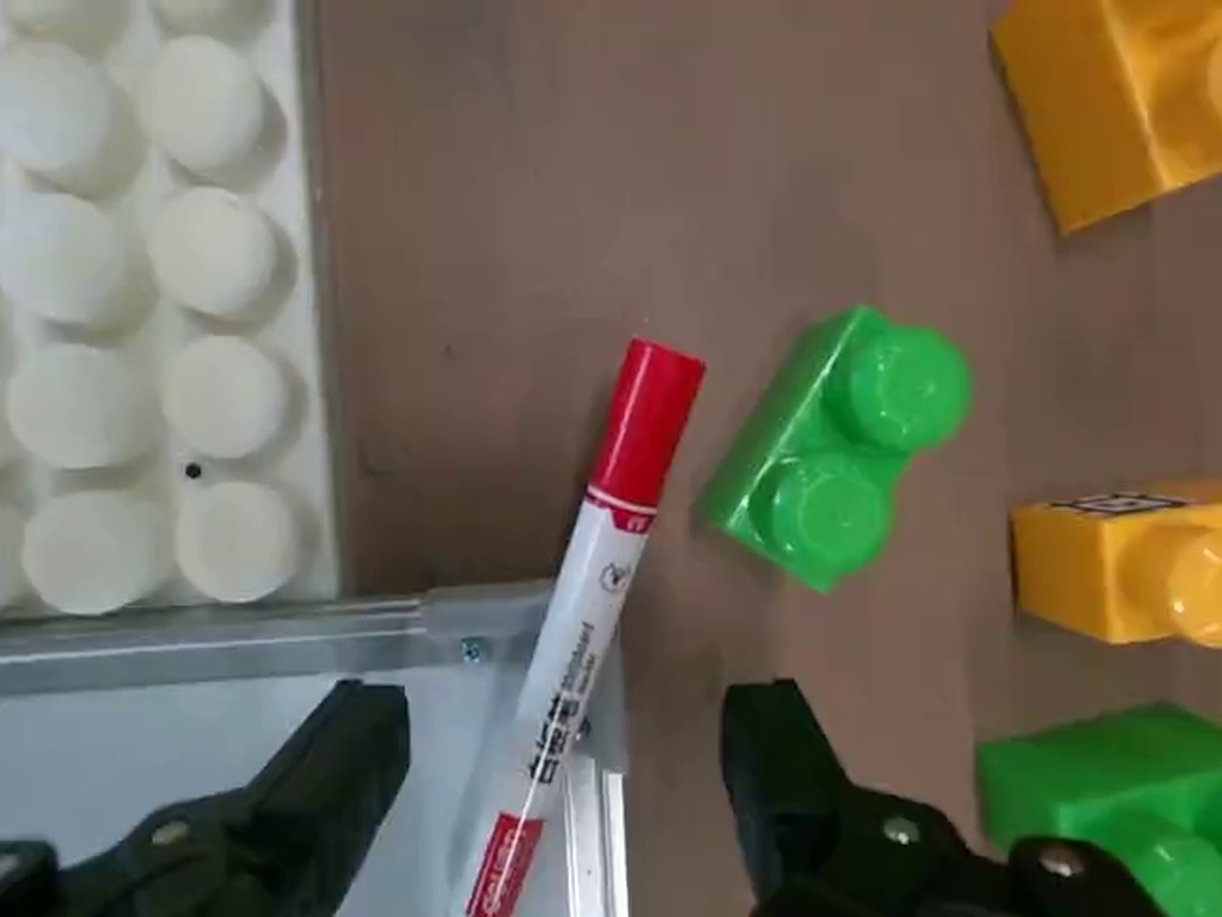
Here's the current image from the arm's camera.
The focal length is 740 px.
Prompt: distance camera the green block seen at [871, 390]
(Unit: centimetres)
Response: Looks like 15.4 centimetres.

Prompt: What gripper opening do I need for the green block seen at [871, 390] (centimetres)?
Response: About 5.8 centimetres.

